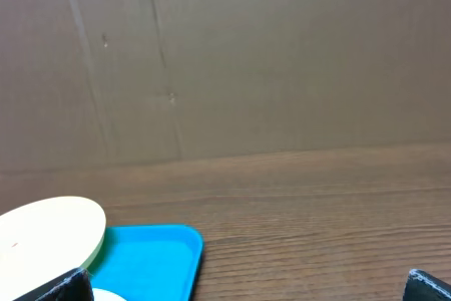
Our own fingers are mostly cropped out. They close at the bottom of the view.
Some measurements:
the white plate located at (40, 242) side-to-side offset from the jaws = 10 inches to the left
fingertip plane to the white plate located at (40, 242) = 10 inches
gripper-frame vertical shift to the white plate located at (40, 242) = 7 inches down
